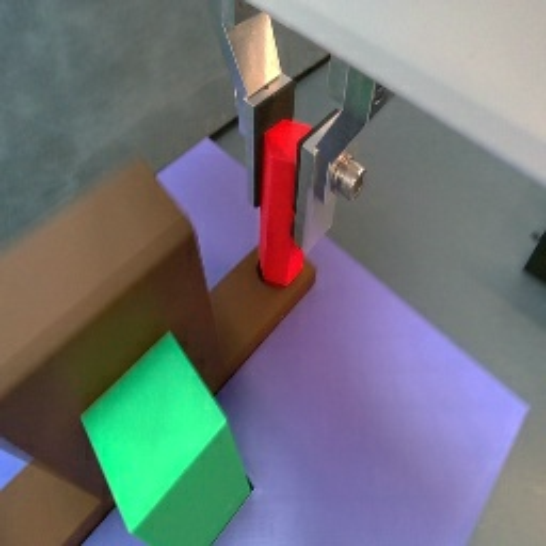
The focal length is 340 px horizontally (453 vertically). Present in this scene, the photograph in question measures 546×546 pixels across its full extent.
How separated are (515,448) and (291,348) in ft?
0.434

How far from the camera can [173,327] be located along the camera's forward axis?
108 mm

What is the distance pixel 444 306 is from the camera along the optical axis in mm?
228

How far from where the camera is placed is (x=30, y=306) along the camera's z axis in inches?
3.22

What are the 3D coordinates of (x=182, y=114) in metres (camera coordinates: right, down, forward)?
(-0.084, -0.120, 0.330)

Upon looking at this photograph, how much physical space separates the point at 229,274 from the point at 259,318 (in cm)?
2.6

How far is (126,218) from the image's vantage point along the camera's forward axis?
0.094 m

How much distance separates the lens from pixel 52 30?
0.281m

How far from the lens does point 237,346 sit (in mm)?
153

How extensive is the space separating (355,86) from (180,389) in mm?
86

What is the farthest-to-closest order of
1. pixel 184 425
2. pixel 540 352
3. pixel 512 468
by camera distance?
pixel 540 352, pixel 512 468, pixel 184 425

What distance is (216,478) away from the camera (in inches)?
4.06

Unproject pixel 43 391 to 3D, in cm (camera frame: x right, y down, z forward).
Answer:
(-5.4, 2.1, 8.1)

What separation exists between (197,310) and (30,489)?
81 mm

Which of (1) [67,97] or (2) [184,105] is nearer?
(1) [67,97]

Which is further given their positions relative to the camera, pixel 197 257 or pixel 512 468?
pixel 512 468

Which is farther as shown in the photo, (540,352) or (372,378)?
(540,352)

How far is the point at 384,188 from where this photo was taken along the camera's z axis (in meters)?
0.291

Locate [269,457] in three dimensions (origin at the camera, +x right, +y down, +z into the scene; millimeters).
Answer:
(1, 56, 136)

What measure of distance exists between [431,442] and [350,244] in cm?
14.7

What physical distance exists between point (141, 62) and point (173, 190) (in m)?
0.147

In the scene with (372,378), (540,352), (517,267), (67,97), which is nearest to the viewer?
(372,378)

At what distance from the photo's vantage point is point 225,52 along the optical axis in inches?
4.92
